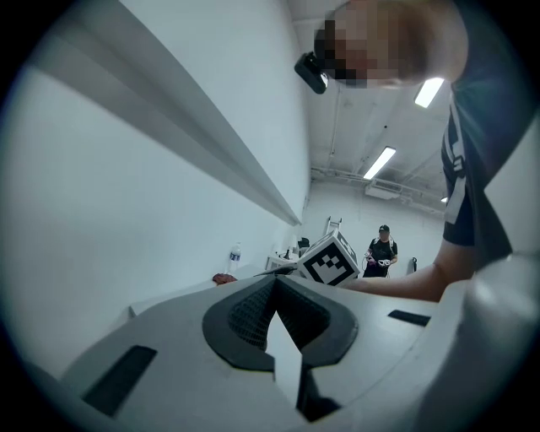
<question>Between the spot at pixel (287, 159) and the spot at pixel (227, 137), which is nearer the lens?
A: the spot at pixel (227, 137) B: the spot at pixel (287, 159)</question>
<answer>A</answer>
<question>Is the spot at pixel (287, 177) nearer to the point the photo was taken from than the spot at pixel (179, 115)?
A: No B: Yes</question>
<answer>A</answer>
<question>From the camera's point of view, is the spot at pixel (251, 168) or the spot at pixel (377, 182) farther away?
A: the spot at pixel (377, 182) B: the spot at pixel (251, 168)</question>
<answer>A</answer>
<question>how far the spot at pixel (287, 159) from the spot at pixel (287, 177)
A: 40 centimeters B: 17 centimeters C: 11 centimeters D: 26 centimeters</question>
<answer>B</answer>
